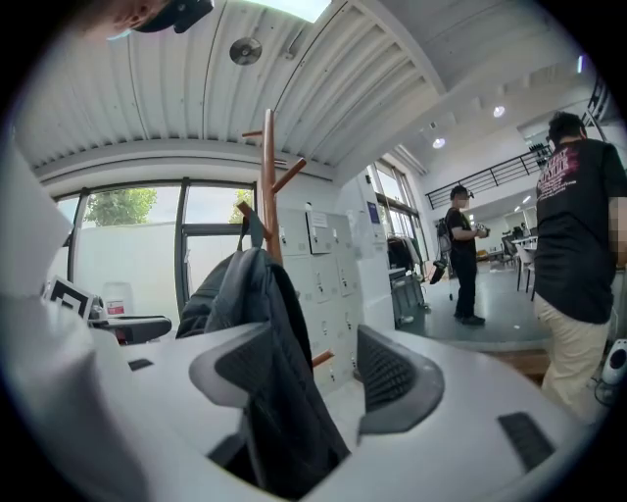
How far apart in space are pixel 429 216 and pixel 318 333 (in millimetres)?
6842

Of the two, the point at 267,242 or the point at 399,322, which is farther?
the point at 399,322

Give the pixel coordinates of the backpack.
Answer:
(245,319)

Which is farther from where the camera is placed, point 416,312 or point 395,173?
point 395,173

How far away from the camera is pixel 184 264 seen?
50.08 inches

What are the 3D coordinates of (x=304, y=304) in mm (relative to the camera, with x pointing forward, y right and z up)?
(1231, -96, -467)

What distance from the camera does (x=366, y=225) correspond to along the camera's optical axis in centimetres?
262.5

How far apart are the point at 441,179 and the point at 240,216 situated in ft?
24.528

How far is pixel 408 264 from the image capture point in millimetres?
2813

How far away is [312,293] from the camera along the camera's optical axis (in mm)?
1286

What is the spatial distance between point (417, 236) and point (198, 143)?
6507mm

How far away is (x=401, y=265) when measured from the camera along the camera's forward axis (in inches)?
111.88

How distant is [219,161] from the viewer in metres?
1.395

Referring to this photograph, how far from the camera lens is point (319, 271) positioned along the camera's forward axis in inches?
53.72

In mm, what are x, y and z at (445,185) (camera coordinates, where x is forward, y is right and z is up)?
(4691, 5429, 2704)

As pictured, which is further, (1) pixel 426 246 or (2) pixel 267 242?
(1) pixel 426 246

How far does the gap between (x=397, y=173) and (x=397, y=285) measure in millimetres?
5261

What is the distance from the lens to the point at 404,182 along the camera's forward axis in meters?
5.330

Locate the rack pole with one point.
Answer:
(268, 176)
